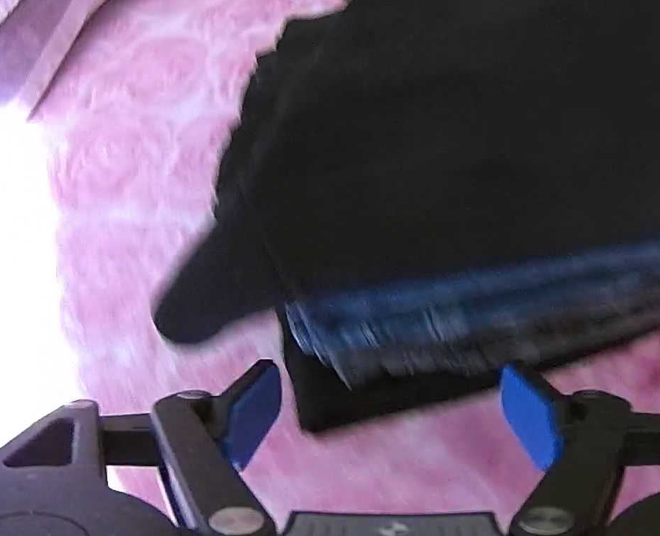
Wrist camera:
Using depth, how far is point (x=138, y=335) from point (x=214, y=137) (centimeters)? Roughly 18.6 cm.
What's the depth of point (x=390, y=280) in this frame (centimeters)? Roughly 21.5 cm.
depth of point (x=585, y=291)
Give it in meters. Roughly 0.230 m.
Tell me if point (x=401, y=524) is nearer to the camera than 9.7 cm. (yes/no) Yes.
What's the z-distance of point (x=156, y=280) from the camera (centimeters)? Roughly 38.2 cm.
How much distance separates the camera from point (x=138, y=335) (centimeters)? Roughly 36.2 cm.
